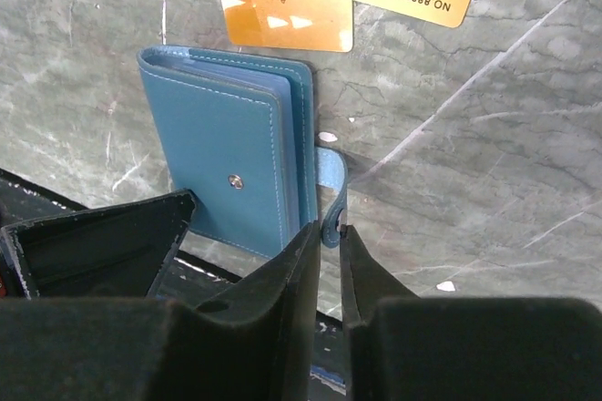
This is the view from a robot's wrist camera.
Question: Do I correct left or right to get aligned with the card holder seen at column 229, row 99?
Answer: left

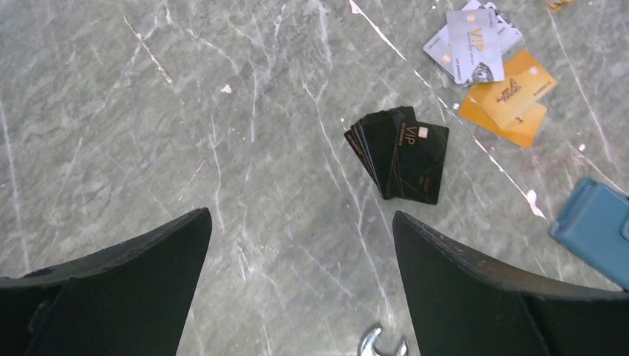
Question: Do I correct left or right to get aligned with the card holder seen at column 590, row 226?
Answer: right

